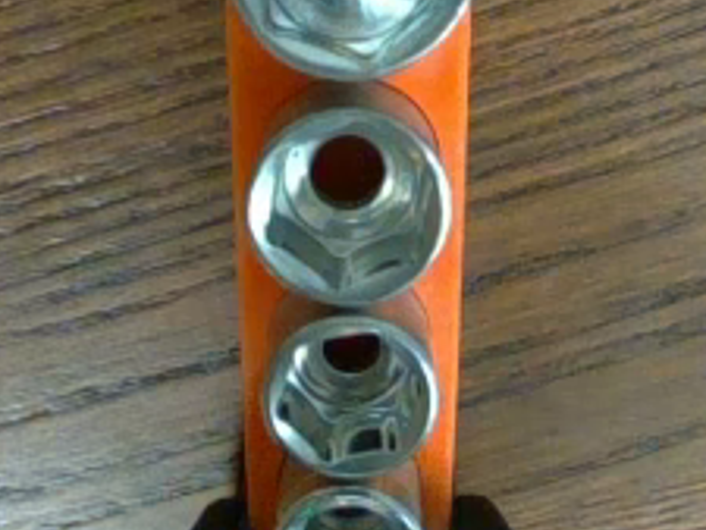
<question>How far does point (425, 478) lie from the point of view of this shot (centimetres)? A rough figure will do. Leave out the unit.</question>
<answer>9</answer>
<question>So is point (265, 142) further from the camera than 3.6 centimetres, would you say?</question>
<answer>Yes.</answer>
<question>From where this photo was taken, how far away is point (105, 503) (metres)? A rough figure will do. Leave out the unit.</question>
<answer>0.10</answer>
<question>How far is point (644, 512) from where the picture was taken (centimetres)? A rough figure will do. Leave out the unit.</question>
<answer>10</answer>
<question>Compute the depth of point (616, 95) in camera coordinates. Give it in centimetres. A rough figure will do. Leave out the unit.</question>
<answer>9</answer>
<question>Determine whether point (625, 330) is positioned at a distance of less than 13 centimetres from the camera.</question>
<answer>Yes.</answer>
